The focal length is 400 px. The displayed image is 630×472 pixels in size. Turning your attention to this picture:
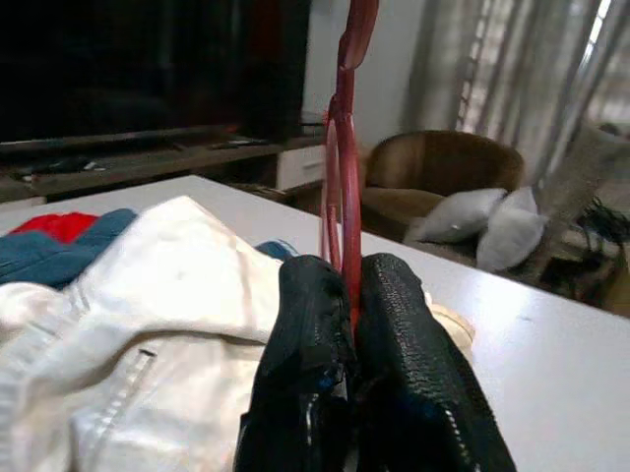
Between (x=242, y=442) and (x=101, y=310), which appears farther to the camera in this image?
(x=101, y=310)

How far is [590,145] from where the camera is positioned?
44.92 inches

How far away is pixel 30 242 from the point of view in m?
0.394

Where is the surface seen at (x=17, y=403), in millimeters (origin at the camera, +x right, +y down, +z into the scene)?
(-146, 84, 198)

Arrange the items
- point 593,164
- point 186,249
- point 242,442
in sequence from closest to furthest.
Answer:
point 242,442 < point 186,249 < point 593,164

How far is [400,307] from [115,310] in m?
0.206

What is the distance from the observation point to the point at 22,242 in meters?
0.391

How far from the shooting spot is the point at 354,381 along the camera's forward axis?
0.212 feet

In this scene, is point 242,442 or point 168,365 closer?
point 242,442

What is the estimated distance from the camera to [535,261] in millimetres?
1147

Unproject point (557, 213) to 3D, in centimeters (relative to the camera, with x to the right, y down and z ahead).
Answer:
(68.4, -5.5, 111.9)

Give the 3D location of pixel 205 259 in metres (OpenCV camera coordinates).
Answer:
(-0.076, 0.018, 0.281)

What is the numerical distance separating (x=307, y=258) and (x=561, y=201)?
1.261 metres

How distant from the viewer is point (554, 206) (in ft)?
3.788

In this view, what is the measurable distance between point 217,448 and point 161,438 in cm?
2.8

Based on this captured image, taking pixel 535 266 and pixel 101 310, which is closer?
pixel 101 310

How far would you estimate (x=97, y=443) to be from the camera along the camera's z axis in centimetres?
19.3

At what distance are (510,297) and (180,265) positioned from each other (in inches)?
18.74

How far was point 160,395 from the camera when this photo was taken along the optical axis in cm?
20.8

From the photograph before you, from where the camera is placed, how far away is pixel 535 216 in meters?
1.152

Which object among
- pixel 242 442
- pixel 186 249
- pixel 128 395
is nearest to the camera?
pixel 242 442

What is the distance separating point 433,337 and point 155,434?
0.609 ft

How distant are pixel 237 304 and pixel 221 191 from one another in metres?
0.648
